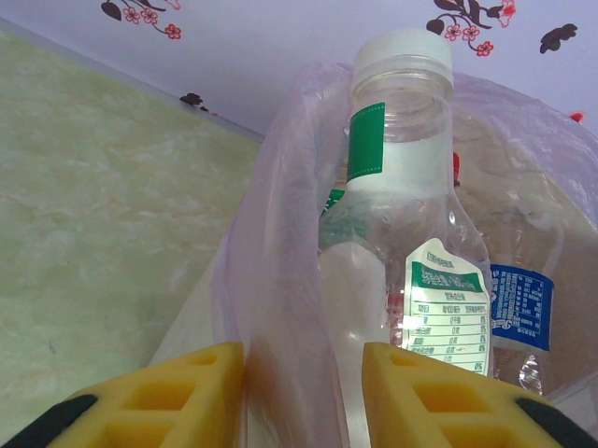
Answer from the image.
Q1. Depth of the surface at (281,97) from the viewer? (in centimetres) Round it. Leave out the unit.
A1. 55

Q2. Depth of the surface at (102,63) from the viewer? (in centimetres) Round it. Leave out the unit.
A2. 50

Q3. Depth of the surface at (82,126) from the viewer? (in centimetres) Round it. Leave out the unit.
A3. 43

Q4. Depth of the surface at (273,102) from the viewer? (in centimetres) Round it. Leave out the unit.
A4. 56

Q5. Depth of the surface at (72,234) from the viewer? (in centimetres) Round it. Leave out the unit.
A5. 36

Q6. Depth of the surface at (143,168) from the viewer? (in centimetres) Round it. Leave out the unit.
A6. 44

